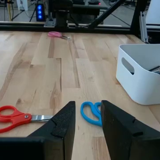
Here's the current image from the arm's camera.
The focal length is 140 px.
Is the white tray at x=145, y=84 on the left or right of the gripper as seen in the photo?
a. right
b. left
a
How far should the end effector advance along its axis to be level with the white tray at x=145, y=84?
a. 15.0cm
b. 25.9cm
a
